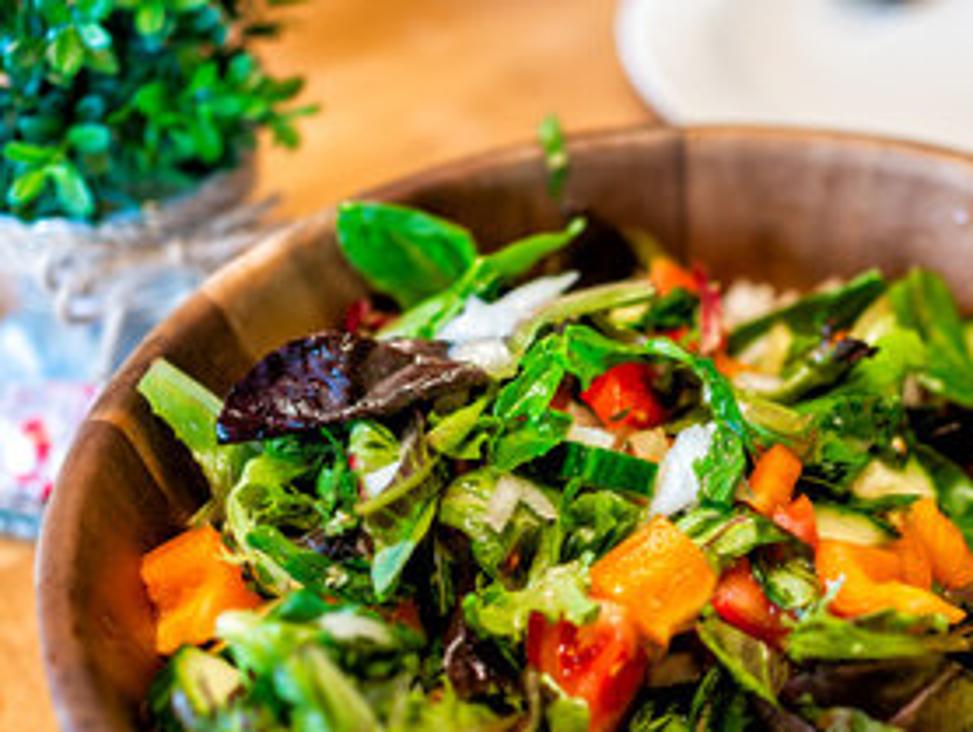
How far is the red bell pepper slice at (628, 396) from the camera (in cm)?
43.7
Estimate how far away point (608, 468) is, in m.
0.416
